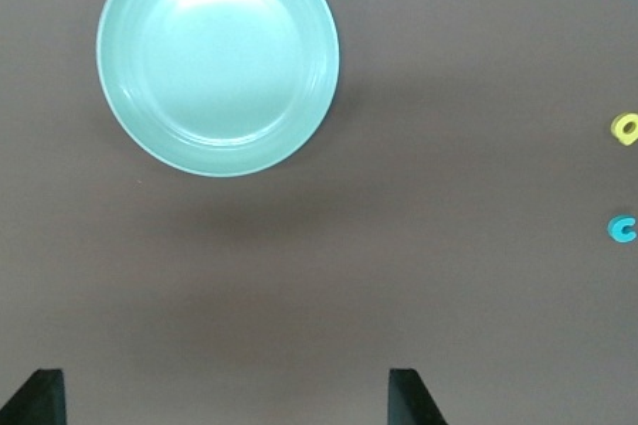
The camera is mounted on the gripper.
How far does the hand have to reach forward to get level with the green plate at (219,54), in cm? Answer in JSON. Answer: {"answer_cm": 31.3}
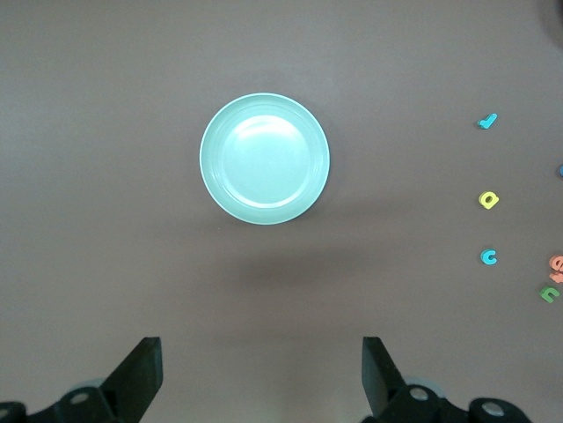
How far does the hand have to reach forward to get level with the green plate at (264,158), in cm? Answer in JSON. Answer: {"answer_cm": 38.3}
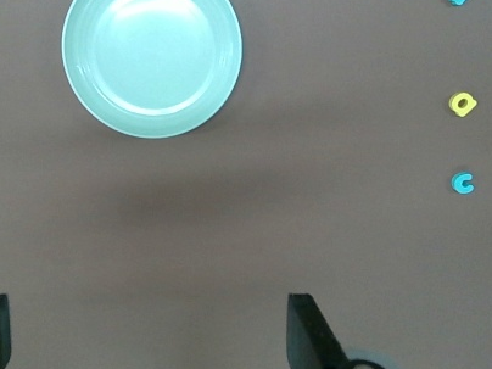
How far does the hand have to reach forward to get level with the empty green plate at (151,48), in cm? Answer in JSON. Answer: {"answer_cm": 38.2}
